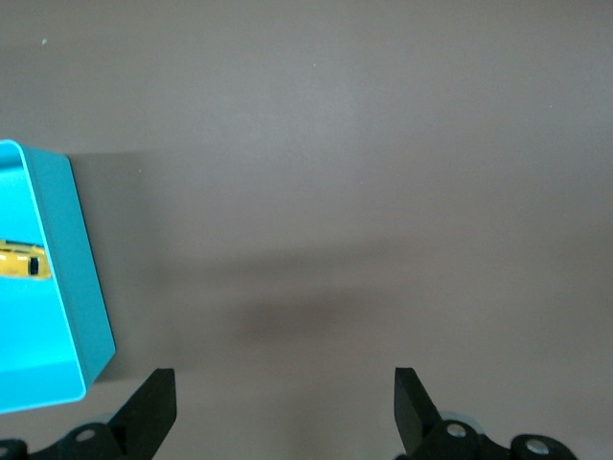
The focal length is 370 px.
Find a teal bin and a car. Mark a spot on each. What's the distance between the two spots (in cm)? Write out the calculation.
Teal bin: at (56, 337), depth ≈ 56.0 cm
Car: at (22, 259), depth ≈ 49.6 cm
Offset across the image ≈ 12.4 cm
Depth offset = 56.0 - 49.6 = 6.4 cm
Total distance = √(offset across the image² + depth offset²) = √(12.4² + 6.4²) = 14.0 cm
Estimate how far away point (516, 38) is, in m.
0.51
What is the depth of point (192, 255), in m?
0.55
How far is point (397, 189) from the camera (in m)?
0.54
